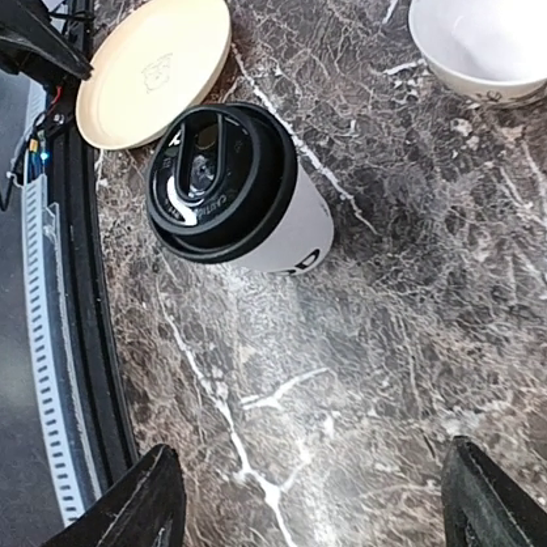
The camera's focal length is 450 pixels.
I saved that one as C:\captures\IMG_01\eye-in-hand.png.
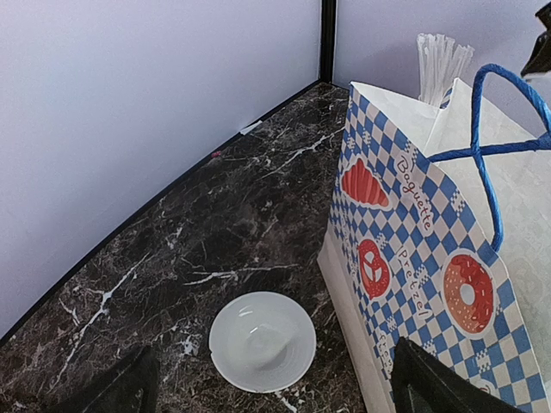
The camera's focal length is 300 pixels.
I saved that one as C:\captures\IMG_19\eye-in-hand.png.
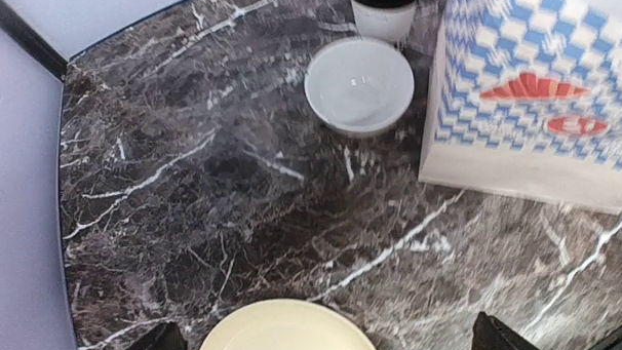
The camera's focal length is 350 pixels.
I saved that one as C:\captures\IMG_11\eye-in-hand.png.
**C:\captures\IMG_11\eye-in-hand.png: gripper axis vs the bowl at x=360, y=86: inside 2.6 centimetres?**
no

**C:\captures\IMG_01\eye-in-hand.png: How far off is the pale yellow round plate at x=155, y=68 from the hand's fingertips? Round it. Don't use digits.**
forty-four centimetres

